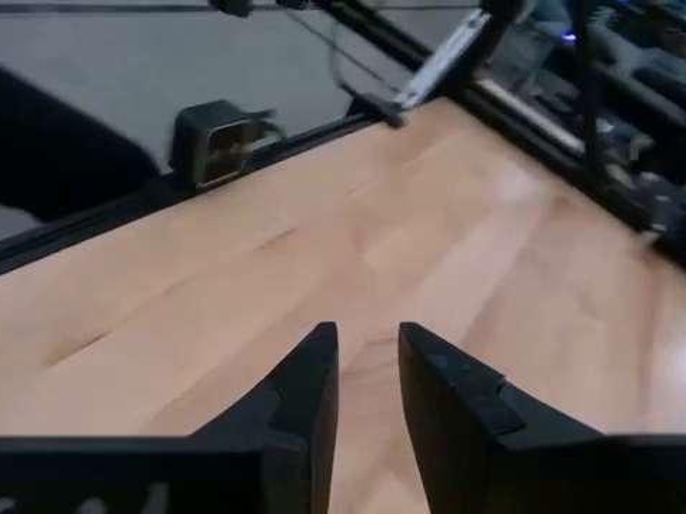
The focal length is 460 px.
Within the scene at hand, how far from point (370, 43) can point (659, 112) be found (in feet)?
1.999

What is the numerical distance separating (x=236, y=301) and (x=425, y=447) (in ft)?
0.619

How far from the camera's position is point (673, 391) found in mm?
377

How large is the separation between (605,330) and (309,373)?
396 millimetres

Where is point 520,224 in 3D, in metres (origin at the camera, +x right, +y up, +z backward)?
(0.178, 0.032, -0.468)

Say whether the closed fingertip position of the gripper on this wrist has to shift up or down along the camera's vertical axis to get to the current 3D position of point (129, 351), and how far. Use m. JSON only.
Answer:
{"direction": "down", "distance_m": 0.026}

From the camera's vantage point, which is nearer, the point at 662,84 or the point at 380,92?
the point at 380,92

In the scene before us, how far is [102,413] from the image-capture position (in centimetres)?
19.3

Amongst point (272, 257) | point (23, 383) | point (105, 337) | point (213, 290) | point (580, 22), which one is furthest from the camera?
point (580, 22)

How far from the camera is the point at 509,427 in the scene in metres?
0.062

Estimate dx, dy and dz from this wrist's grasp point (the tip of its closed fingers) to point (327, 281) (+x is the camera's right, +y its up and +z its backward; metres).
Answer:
(-0.018, 0.003, -0.193)

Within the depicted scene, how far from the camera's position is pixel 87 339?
8.36 inches

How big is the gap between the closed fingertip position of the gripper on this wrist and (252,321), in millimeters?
160

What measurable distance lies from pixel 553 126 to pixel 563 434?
67.1 centimetres

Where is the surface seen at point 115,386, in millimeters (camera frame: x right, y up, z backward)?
(-102, -58, -203)

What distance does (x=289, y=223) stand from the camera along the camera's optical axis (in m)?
0.328

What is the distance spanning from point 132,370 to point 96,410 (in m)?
0.023

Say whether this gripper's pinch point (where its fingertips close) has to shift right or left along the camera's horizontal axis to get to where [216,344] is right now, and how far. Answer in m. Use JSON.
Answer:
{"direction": "left", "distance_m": 0.074}

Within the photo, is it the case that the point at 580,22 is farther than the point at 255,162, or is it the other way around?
the point at 580,22

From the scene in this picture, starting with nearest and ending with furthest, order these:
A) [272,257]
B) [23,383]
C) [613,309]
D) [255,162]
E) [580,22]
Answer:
[23,383], [272,257], [255,162], [613,309], [580,22]

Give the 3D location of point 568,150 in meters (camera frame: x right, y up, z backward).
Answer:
(0.293, 0.139, -0.609)

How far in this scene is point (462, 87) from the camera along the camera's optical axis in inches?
24.30

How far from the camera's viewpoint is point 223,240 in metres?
0.290

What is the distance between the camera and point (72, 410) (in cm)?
18.9

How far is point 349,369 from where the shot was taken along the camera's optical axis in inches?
10.31

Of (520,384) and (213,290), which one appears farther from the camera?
(520,384)

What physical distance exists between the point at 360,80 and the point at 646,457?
0.586 metres
